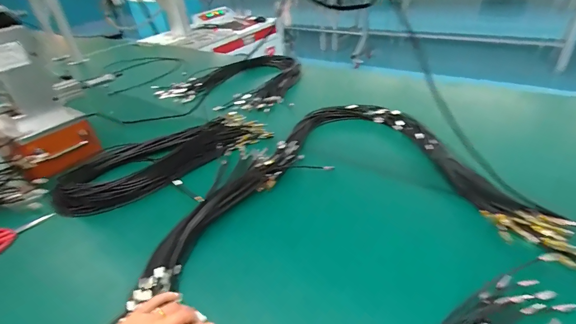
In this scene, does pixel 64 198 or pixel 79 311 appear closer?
pixel 64 198

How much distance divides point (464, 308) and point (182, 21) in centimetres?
232.3

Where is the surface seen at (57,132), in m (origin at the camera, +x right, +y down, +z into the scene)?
(-0.575, -0.074, 0.789)

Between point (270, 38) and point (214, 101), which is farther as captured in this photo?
point (270, 38)

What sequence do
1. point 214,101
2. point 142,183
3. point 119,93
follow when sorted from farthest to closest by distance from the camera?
point 119,93 → point 214,101 → point 142,183

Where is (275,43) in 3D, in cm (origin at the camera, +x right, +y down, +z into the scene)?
(-10.3, -94.3, 252.1)

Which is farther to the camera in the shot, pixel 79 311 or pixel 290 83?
pixel 290 83

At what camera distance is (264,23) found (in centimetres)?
227.7

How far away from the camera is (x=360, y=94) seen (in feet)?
3.902

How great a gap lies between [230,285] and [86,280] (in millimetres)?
465

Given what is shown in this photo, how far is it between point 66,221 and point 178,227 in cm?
30.4

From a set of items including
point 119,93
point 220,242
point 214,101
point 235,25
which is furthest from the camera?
point 235,25

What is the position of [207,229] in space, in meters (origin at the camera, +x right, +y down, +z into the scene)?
(-0.144, 0.121, 0.568)

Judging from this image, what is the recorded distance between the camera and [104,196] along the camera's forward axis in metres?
0.660

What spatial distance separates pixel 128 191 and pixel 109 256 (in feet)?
0.692

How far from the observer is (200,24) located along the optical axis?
228.3 cm

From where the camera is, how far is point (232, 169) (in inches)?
29.11

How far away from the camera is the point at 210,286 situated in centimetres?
53.1

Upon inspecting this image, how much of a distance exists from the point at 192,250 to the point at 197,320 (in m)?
0.155

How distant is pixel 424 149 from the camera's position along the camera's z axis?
2.412 ft

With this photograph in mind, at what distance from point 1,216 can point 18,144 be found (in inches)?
7.56

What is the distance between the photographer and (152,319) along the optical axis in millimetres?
386

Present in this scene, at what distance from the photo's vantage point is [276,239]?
57.2 cm
